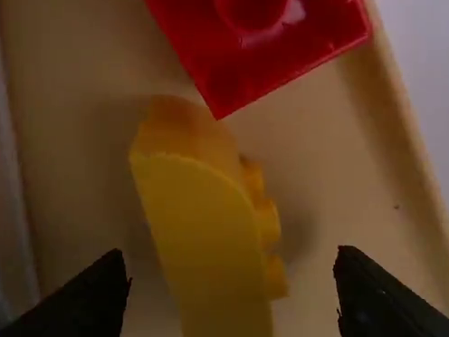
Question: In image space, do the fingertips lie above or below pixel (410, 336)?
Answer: above

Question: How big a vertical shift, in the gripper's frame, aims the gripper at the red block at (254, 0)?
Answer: up by 6.7 centimetres

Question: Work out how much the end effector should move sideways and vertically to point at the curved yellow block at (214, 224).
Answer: left by 0.4 centimetres, up by 3.0 centimetres

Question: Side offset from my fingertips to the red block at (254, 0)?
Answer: right by 0.4 centimetres

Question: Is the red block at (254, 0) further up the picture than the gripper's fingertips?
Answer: yes

